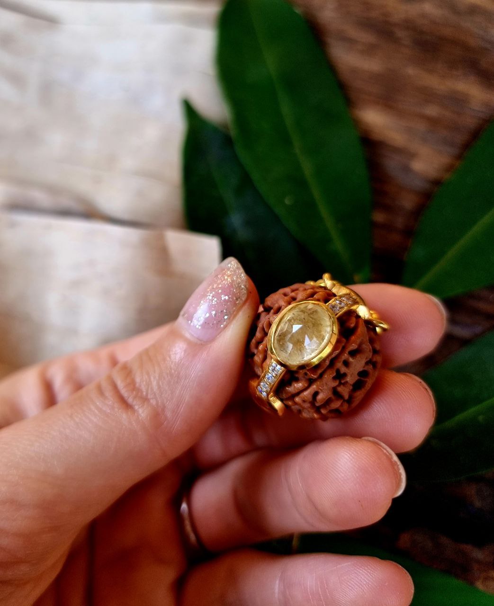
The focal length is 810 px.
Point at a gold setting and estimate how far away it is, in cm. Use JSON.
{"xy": [325, 347], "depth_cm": 12.6}
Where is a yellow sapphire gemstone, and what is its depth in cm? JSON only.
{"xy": [303, 334], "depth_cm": 12.6}
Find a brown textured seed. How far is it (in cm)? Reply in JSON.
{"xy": [331, 371], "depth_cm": 12.8}
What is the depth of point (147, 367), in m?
0.132
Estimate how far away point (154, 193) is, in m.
0.189
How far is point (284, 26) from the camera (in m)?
0.168
